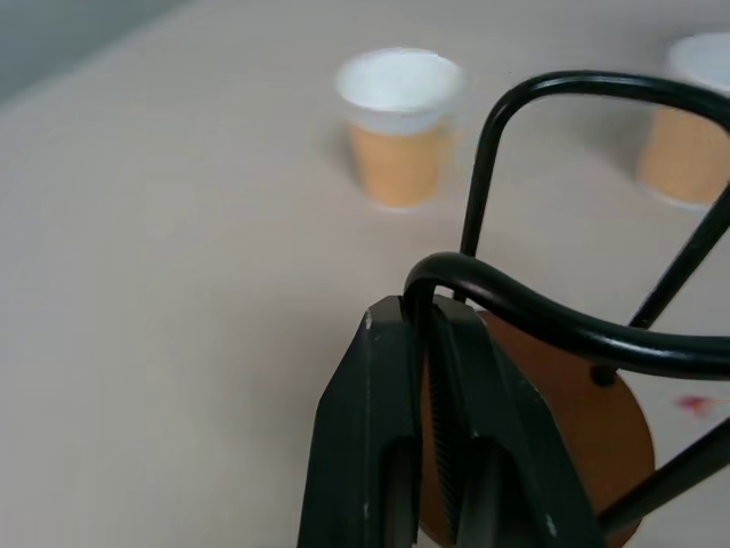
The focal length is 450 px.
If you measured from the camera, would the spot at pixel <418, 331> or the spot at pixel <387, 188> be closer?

the spot at pixel <418, 331>

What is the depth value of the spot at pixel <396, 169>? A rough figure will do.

30 centimetres

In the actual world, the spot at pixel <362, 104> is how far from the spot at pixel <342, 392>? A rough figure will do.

26 centimetres

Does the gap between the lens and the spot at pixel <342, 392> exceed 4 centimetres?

yep

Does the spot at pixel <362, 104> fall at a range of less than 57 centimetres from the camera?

yep

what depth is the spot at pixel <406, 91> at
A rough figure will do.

30 centimetres

